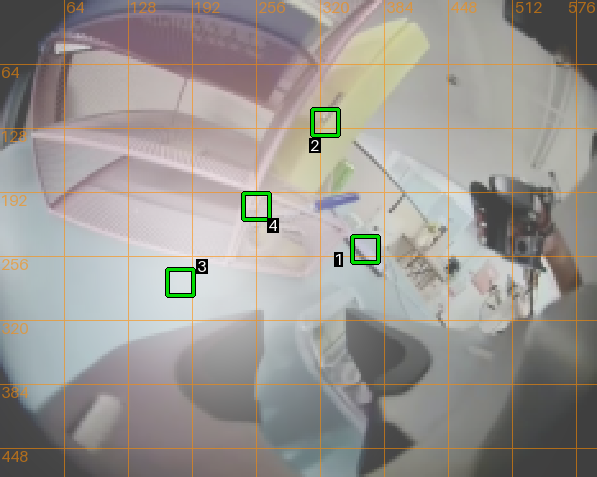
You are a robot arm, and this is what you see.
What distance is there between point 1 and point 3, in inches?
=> 13.6 in.
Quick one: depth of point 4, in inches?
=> 3.8 in.
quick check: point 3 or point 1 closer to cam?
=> Point 3.
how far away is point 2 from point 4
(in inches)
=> 4.3 in.
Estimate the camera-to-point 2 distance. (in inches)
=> 4.7 in.
